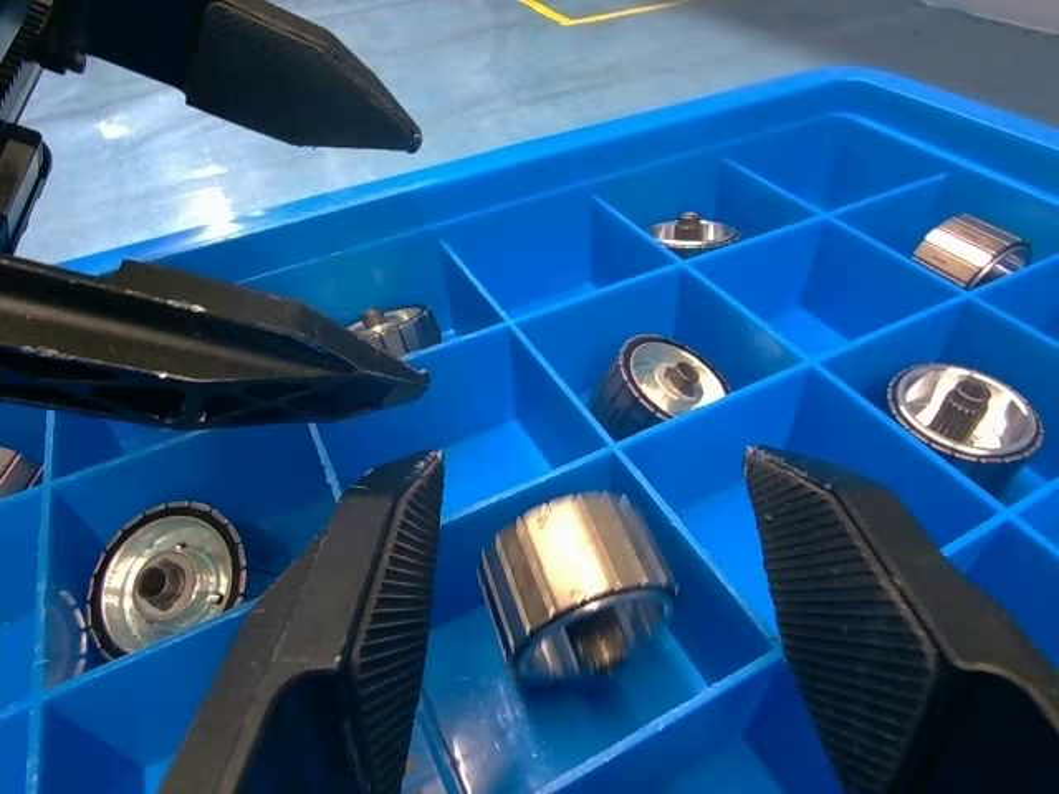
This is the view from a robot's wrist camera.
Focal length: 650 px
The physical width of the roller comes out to four centimetres.
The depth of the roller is twelve centimetres.
